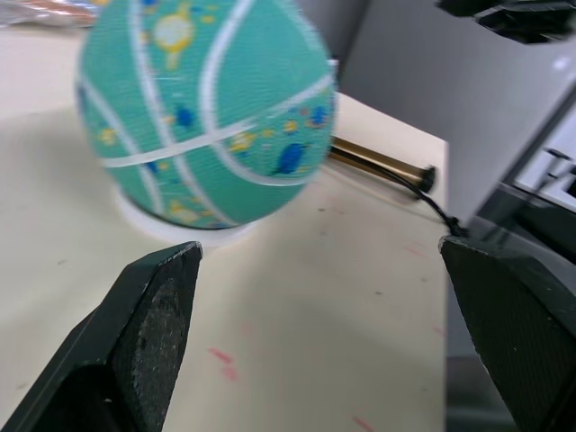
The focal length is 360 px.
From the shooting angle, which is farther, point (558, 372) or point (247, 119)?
point (247, 119)

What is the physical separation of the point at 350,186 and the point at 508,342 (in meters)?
0.313

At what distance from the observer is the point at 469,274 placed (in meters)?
0.089

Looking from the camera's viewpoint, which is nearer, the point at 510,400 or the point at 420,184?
the point at 510,400

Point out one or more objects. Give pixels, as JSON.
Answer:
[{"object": "ball", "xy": [207, 116]}, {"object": "small white ring", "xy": [181, 230]}]

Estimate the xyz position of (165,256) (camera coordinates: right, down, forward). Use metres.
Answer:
(-0.028, 0.009, 0.078)

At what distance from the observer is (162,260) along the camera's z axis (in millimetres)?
76

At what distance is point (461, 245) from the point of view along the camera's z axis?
0.308ft

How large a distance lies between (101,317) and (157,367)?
0.049 ft

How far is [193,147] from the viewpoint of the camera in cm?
16.0

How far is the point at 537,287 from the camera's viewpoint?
0.068m

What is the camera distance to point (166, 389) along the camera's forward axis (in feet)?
0.237

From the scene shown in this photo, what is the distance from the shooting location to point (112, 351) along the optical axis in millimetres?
56

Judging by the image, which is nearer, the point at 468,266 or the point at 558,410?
the point at 558,410

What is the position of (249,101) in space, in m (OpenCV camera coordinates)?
(-0.018, -0.050, 0.156)

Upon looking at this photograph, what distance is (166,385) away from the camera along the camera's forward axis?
73mm
